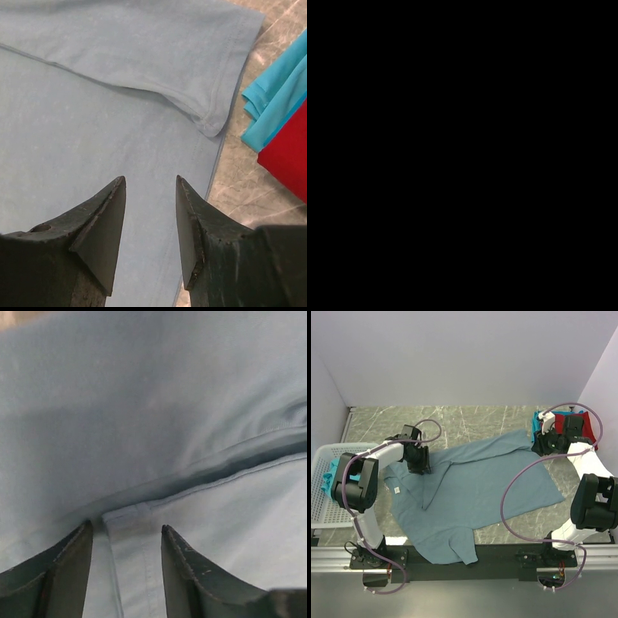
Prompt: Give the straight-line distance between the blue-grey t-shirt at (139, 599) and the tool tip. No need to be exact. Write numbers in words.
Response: Sixty-seven millimetres

